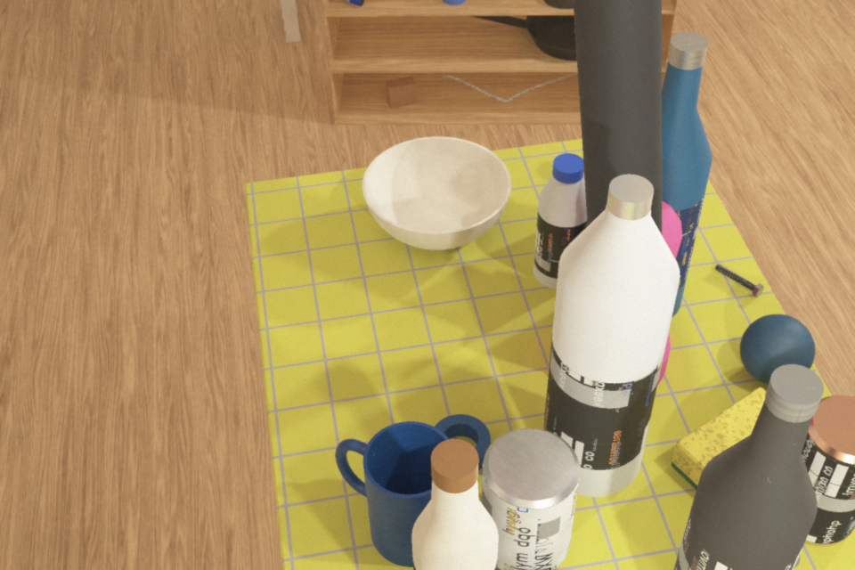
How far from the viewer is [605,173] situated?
839 millimetres

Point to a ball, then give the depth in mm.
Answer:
(775, 346), 962 mm

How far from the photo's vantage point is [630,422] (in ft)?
2.807

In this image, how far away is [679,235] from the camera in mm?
943

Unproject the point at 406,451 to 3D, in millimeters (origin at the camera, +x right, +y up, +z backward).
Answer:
(-17, -137, -883)

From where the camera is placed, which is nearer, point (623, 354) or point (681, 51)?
point (623, 354)

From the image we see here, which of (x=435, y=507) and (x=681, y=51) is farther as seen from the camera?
(x=681, y=51)

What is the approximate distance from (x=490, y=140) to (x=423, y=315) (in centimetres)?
163.1

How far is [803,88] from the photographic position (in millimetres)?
2777

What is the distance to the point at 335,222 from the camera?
117.7 cm

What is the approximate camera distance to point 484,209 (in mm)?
1167

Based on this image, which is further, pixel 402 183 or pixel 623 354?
pixel 402 183

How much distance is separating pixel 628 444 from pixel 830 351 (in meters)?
1.431

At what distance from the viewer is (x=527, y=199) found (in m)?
1.197

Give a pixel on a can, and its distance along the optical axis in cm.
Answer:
(832, 468), 81.6 cm

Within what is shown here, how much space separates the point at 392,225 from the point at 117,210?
1572 millimetres

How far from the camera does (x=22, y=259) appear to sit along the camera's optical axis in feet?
7.839

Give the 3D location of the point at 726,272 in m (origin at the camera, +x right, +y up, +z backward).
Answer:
(0.306, 0.012, -1.099)

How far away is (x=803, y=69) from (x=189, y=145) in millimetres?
1611
